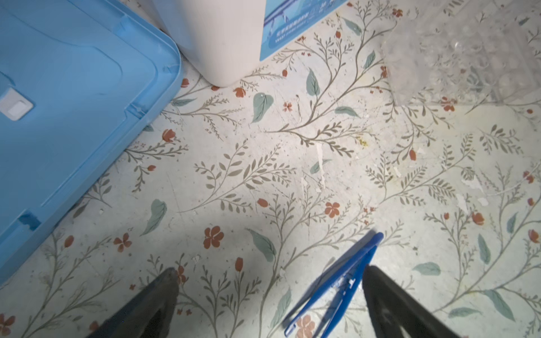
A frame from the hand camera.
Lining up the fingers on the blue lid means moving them 16.5 cm left and 9.1 cm up.
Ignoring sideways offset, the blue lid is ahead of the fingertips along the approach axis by 13.8 cm.
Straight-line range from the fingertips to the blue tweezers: 10.2 cm.
